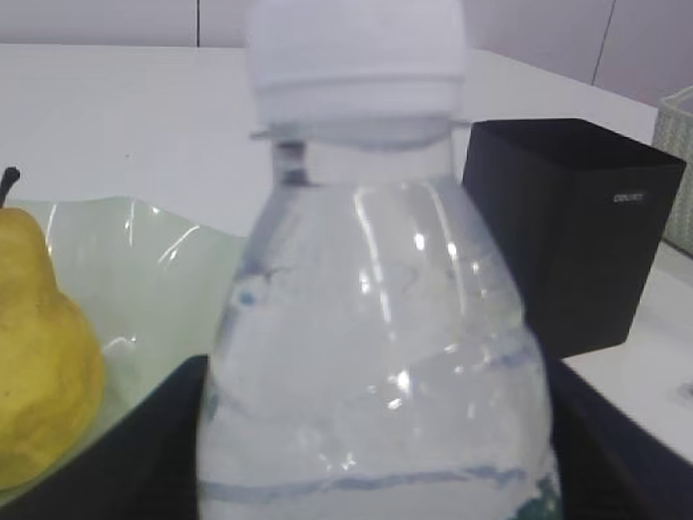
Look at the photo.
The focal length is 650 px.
As the crow flies, the spot at pixel (663, 11) to the pear at pixel (7, 351) is 143.6 centimetres.
The camera sees the plate at pixel (146, 246) at a depth of 30.4 centimetres.
From the camera's viewpoint, the farther of the pear at pixel (7, 351) and the spot at pixel (572, 244) is the spot at pixel (572, 244).
Relative to the camera, the black pen holder at pixel (572, 230) sits at a depth of 29.3 centimetres.
Straight-line distance, the plate at pixel (146, 246) to the black pen holder at pixel (572, 230): 19.4 centimetres.
The distance between the lens and the spot at pixel (663, 11) is 131.1 centimetres.
Measured from the camera, the spot at pixel (687, 407) is 30.8 centimetres away.
Measured in 3D, the distance from the spot at pixel (572, 244) to the spot at pixel (544, 214) is 1.9 centimetres.
